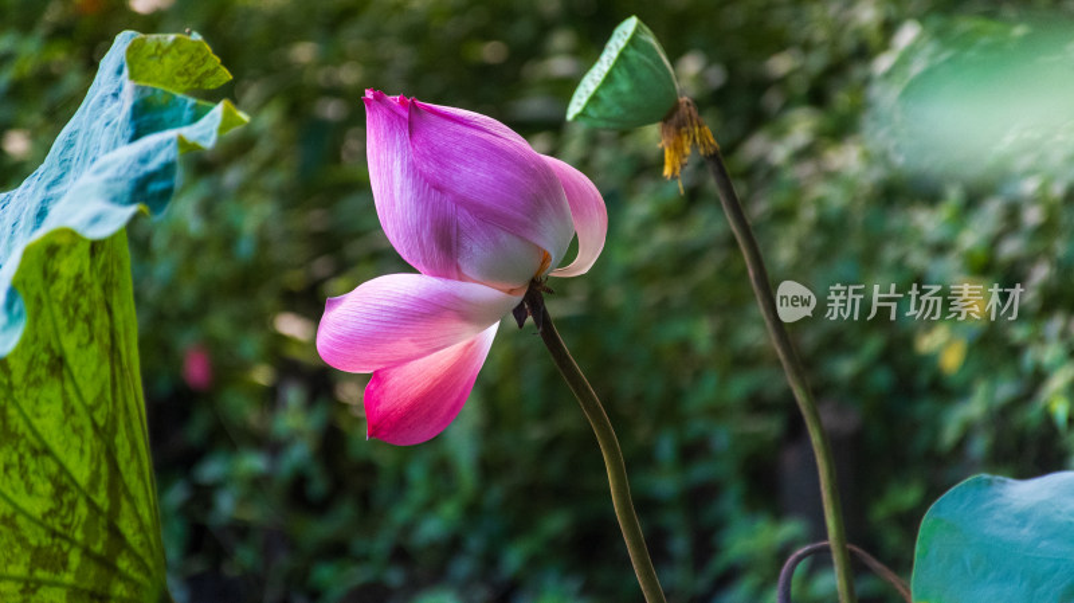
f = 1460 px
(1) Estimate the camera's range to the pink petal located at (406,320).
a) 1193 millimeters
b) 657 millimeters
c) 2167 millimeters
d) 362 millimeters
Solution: b)
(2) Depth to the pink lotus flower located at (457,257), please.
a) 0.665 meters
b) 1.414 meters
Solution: a)
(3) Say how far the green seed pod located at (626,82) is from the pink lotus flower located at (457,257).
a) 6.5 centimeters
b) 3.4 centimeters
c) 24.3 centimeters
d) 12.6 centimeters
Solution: d)
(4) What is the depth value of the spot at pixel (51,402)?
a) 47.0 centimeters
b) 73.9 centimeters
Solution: b)
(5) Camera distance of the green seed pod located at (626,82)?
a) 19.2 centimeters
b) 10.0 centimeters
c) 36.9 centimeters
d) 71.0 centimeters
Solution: d)
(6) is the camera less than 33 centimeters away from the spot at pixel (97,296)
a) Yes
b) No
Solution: b)
